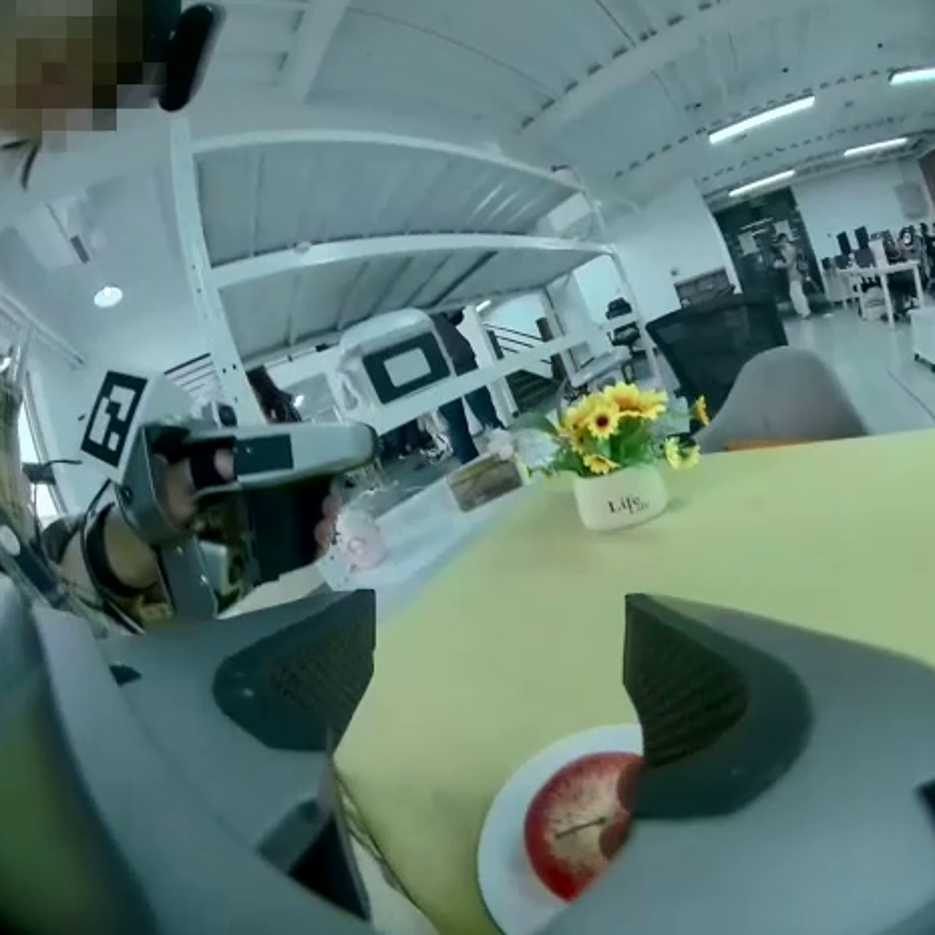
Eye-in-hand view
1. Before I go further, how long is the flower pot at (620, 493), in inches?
4.7
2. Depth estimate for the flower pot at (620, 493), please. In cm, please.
36.0
